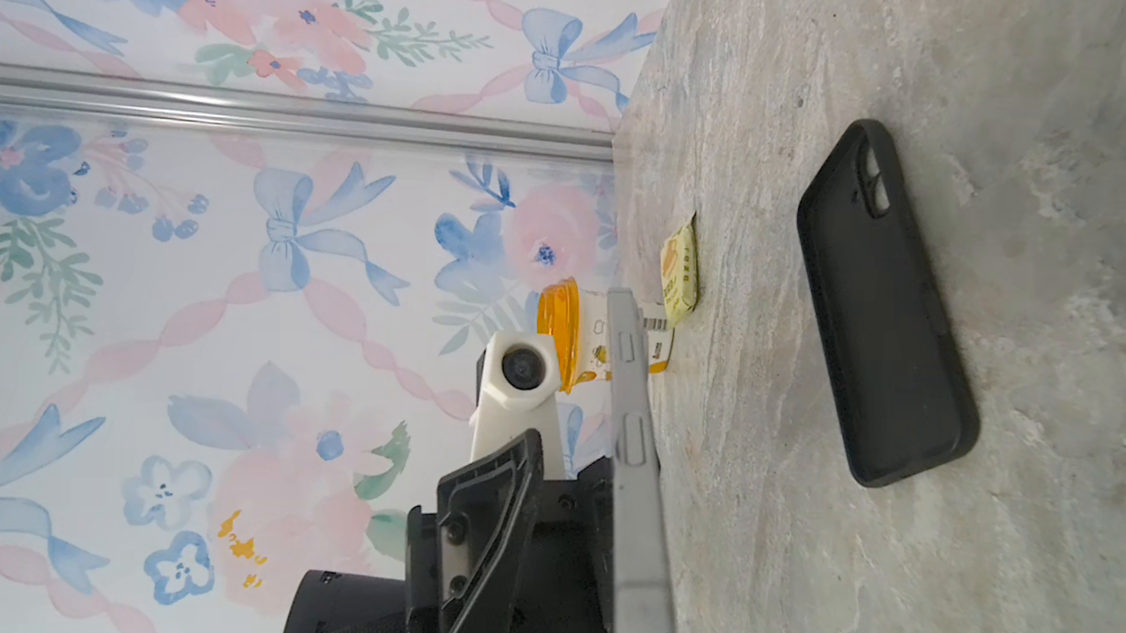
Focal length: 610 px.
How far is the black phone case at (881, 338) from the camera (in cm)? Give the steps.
True size ~ 15.6 cm
Endpoints: (826, 161), (923, 470)
Apparent size = sqrt((923 - 826)**2 + (470 - 161)**2) = 324 px
Depth = focal length * true size / apparent size = 610 * 15.6 / 324 = 29.4 cm
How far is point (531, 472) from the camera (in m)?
0.194
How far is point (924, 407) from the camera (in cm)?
25.8
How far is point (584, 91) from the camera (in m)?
0.730
